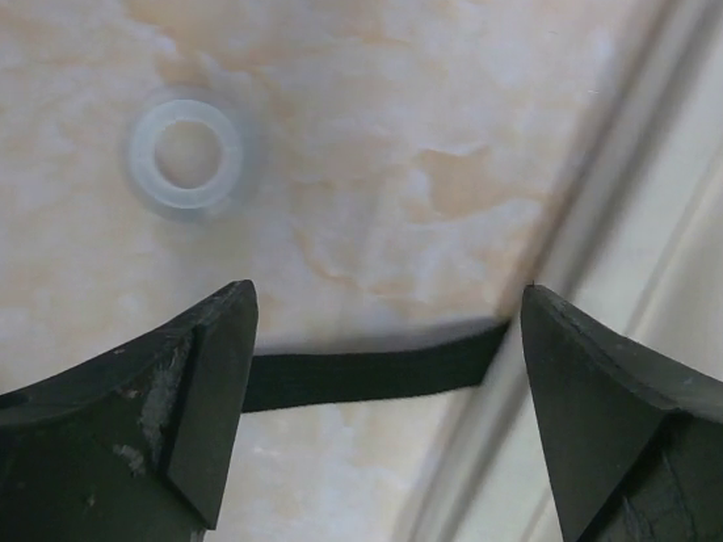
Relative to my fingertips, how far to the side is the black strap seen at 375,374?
left by 0.4 cm

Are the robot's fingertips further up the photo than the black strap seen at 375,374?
yes

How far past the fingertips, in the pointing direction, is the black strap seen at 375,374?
2.1 cm

